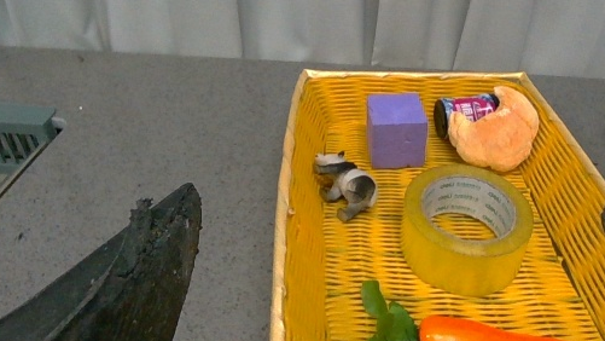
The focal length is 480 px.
Is the strip of image to the left of the tape narrower than the strip to its right? Answer in JSON.
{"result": "no"}
With the gripper at the image centre, which of its sides is more likely to bump the tape, right or left? Answer in JSON.
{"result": "right"}
